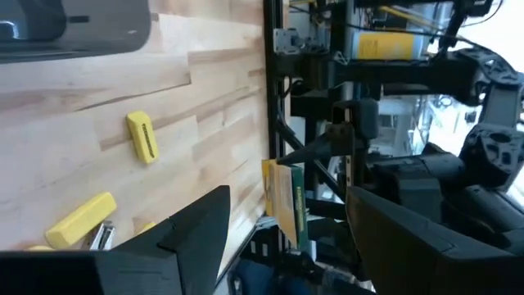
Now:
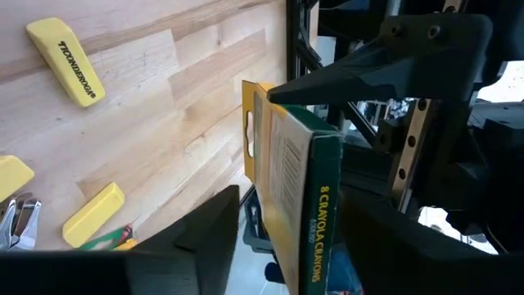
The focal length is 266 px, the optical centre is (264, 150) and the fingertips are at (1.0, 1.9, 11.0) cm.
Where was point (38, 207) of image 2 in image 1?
[113, 232]
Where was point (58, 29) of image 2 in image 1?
[142, 116]
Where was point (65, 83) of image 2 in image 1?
[140, 148]
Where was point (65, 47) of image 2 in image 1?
[144, 127]
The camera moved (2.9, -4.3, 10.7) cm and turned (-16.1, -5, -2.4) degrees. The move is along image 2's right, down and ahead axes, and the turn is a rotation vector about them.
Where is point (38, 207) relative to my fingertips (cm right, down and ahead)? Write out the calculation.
Same point in image 1: (113, 232)
Lens distortion: small
Corrected for the turn = (113, 232) rotated by (16.1, 5, 2.4) degrees = (146, 148)
Disparity in x = 146 - 38 = 108 px
Pixels from centre = 146 - 264 = -118 px
Depth = (focal length * move right - pixels from centre * move ahead) / disparity = (266 * 2.9 - (-118) * 10.7) / 108 = (771.4 - (-1262.6)) / 108 = 2034 / 108 = 18.8 cm
Right of the camera: about -16.2 cm
Down from the camera: about 4.1 cm
Offset = (right, down, depth) - fingertips = (-16.2, 4.1, 18.8) - (1.0, 1.9, 11.0) = (-17.2, 2.2, 7.8) cm
Would closing now pinch that exact spot? no
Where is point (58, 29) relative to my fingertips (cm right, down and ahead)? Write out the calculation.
Same point in image 1: (142, 116)
Lens distortion: small
Corrected for the turn = (142, 116) rotated by (16.1, 5, 2.4) degrees = (164, 33)
Disparity in x = 164 - 58 = 106 px
Pixels from centre = 164 - 264 = -100 px
Depth = (focal length * move right - pixels from centre * move ahead) / disparity = (266 * 2.9 - (-100) * 10.7) / 106 = (771.4 - (-1070)) / 106 = 1841.4 / 106 = 17.4 cm
Right of the camera: about -13.7 cm
Down from the camera: about -8.0 cm
Offset = (right, down, depth) - fingertips = (-13.7, -8.0, 17.4) - (1.0, 1.9, 11.0) = (-14.7, -9.9, 6.4) cm
Would closing now pinch that exact spot? no
